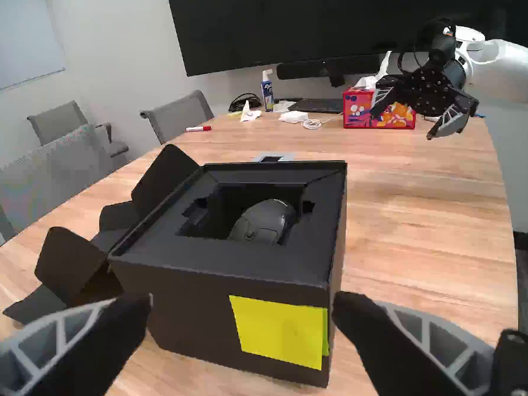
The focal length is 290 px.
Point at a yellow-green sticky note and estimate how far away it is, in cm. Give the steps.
Location: (279, 332)
Edge pixels: (236, 327), (327, 339)
Apparent span = sqrt((327 - 236)^2 + (339 - 327)^2) = 92 px
Physical span: about 7.9 cm
Depth = focal length * physical span / apparent span = 290 * 7.9 / 92 = 24.9 cm
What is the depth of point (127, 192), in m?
0.807
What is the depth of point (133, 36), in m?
1.765
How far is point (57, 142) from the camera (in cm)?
91.3
